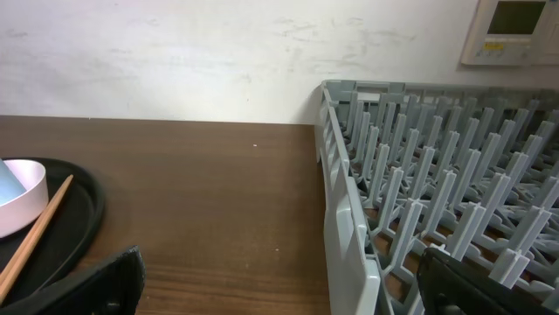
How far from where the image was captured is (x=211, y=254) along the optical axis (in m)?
0.309

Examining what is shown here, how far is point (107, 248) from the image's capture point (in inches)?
12.38

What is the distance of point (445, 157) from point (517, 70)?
31.3 cm

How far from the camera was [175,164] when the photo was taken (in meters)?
0.475

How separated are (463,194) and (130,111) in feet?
2.119

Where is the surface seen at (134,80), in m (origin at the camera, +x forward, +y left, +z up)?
(0.598, 0.303, 0.160)

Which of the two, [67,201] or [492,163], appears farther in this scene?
[492,163]

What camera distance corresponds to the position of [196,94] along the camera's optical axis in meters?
0.605

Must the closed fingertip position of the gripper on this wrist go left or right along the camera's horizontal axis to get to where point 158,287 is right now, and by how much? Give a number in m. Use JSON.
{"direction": "left", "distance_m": 0.114}

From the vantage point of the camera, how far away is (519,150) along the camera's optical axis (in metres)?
0.492

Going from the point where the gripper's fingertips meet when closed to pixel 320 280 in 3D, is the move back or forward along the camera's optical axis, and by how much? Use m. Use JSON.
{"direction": "forward", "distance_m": 0.188}

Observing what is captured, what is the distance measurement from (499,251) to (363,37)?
40.5cm

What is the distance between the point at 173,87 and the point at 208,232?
0.379 metres

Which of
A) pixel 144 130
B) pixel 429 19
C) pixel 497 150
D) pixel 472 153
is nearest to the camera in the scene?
pixel 472 153

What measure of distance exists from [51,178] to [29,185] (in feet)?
0.146

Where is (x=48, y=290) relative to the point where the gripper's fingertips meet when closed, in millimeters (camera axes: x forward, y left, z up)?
(-32, 51, 5)

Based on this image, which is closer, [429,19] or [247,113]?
[429,19]

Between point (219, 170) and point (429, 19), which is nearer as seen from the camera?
point (219, 170)

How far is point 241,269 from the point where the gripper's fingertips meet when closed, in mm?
217

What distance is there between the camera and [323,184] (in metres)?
0.432

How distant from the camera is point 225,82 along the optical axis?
590 mm

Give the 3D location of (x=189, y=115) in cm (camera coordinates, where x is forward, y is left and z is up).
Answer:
(63.1, 19.4, 9.2)

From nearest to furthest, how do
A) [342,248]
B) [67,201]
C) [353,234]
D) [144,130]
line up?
[353,234] < [342,248] < [67,201] < [144,130]

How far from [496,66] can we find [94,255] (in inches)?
28.40

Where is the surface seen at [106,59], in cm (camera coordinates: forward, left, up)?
(57.7, 35.1, 20.0)

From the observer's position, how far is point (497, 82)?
1.824ft

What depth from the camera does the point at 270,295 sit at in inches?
10.51
